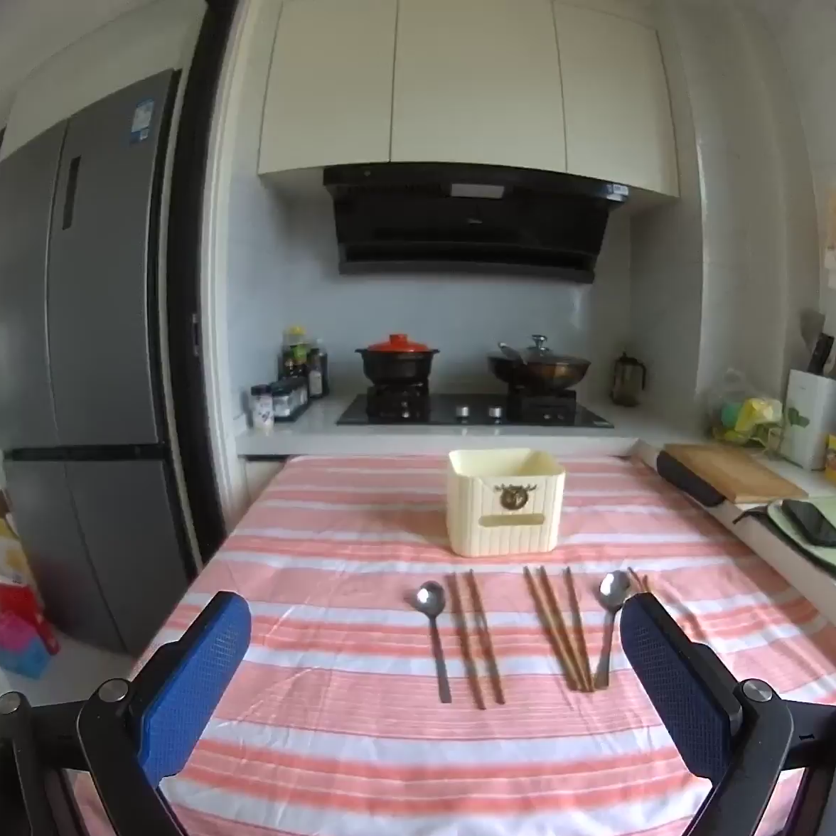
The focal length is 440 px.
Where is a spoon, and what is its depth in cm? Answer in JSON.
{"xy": [428, 598], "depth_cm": 53.5}
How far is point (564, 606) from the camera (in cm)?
51.7
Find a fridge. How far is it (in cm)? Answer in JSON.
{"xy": [80, 396], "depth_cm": 91.6}
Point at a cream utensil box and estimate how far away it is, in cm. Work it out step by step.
Location: (502, 495)
Edges: (447, 504), (562, 501)
Size in the image = √((562 − 447)² + (504 − 501)²) = 115 px
Real size ≈ 16.6 cm
Distance from the camera = focal length × real size ÷ size in the image = 440 × 16.6 ÷ 115 = 63.5 cm
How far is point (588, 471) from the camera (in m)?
0.970
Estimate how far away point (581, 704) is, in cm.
36.3
